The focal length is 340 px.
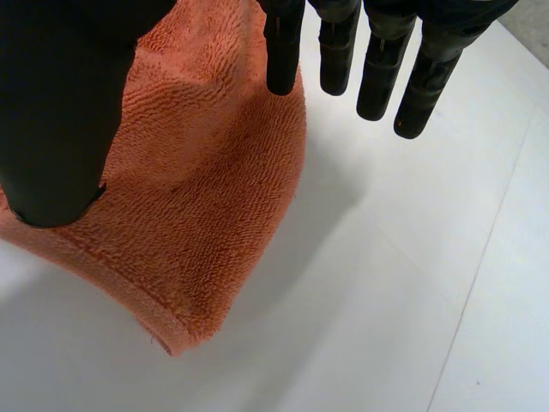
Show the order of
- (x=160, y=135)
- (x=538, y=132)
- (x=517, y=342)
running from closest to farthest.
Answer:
(x=160, y=135), (x=517, y=342), (x=538, y=132)

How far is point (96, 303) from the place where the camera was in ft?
0.421

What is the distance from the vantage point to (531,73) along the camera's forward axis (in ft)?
1.592

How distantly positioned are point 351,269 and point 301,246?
0.104 feet

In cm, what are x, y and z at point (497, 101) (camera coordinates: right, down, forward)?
(25.3, -11.4, 37.4)

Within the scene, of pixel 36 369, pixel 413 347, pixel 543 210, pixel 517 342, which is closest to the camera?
pixel 36 369

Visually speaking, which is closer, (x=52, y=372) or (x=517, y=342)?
(x=52, y=372)

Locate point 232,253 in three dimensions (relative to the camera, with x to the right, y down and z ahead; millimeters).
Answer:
(-17, 21, 142)

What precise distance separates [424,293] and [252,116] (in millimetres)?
142

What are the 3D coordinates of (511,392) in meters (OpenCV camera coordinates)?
(0.137, 0.108, 0.192)

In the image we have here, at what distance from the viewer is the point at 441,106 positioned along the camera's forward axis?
31.2cm

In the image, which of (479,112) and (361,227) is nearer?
(361,227)

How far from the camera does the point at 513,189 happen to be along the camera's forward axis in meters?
0.297

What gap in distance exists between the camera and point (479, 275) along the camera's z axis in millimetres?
226

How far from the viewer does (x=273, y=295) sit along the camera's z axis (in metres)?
0.158

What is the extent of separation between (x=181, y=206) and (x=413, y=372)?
142 millimetres

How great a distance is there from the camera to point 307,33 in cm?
27.4

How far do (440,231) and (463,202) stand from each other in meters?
0.045

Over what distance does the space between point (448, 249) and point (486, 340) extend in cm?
5.8

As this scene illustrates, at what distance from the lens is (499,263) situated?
241 millimetres

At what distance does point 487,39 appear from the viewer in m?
0.471

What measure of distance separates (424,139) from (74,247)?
0.844 feet

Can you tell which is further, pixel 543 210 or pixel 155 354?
pixel 543 210
